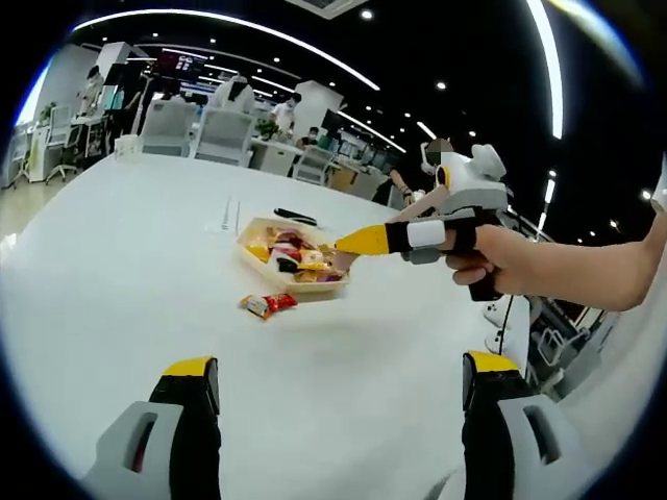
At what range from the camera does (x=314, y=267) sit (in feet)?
1.121

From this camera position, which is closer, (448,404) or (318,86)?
(448,404)

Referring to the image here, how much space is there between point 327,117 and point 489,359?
3.982 meters

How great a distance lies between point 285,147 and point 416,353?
9.277 ft

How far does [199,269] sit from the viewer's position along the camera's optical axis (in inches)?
10.67

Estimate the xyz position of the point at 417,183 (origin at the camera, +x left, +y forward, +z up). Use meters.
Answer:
(-0.575, 1.450, 0.511)

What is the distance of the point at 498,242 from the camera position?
0.541 feet

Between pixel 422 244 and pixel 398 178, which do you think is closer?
pixel 422 244

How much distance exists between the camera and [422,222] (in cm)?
17.6

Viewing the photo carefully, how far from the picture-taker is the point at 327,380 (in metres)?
0.216

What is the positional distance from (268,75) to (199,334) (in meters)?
6.746

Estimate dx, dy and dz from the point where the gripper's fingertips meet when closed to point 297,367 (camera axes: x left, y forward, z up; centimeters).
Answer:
(4.1, 9.2, -7.2)

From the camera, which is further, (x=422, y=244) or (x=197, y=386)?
(x=422, y=244)

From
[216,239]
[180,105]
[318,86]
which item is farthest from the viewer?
[318,86]

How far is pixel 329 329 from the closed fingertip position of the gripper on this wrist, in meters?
0.173

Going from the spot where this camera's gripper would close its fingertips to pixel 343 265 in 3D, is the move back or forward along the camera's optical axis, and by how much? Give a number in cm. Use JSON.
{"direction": "forward", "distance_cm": 8.3}

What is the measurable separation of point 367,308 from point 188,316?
10.88 inches

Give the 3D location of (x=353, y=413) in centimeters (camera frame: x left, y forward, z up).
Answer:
(-1.8, 18.8, -16.6)

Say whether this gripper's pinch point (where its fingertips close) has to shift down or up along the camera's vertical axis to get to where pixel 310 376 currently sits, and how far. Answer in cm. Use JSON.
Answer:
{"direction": "down", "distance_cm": 8.1}

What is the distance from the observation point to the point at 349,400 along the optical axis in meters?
0.201

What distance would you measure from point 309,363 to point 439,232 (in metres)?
0.192

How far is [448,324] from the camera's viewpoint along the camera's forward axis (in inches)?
16.91

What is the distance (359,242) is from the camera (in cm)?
19.2

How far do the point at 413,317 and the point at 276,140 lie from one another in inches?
127.07

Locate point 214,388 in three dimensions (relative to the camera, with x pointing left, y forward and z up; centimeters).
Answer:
(5.9, 8.0, -6.4)

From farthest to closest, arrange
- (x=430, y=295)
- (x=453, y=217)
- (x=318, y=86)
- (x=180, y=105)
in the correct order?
(x=318, y=86) → (x=180, y=105) → (x=430, y=295) → (x=453, y=217)

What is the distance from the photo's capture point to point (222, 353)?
18.8cm
